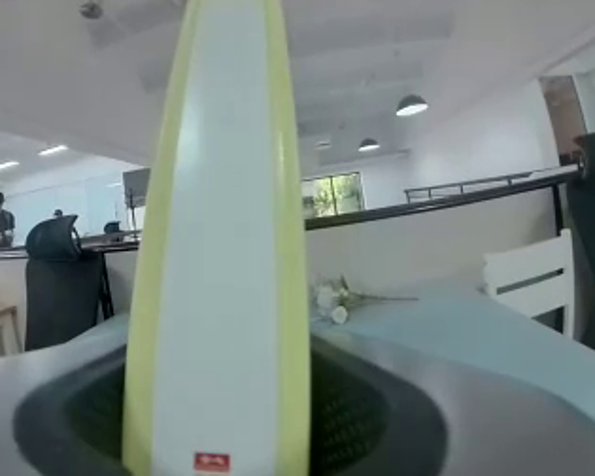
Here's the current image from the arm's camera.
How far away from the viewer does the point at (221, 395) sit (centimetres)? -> 7.2 cm
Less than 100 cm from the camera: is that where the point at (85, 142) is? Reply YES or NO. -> NO
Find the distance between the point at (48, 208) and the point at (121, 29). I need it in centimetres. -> 423.7 cm
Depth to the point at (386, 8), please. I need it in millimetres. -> 3184 mm
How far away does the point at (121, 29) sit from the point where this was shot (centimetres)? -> 244.3 cm
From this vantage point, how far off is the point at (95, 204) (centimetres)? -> 476.2 cm
